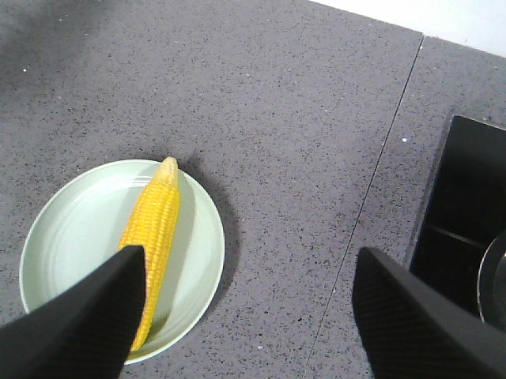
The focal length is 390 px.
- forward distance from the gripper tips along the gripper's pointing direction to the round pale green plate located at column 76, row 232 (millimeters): 256
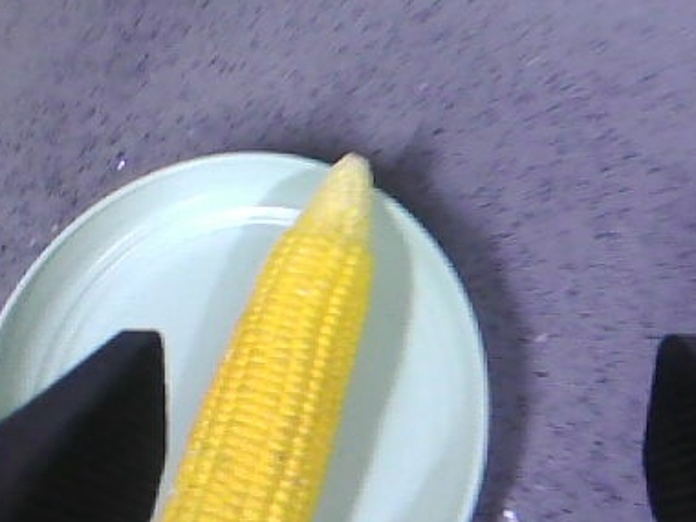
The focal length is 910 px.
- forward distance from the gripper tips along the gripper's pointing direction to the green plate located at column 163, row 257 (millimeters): 230
